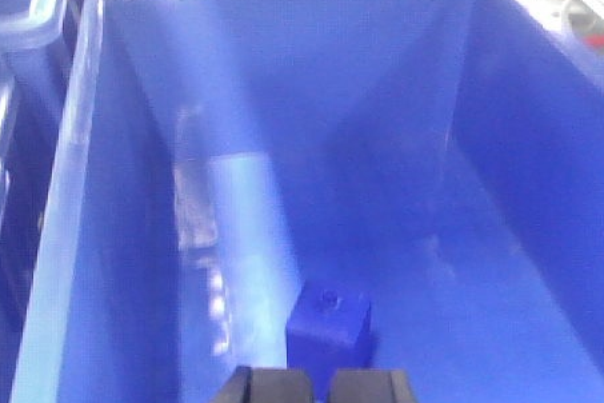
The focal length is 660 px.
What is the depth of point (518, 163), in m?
0.54
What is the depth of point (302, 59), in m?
0.60
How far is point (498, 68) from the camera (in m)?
0.55
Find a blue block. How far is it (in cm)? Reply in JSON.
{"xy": [330, 336], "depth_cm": 38.9}
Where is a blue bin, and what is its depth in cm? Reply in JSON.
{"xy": [451, 163], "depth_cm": 63.3}
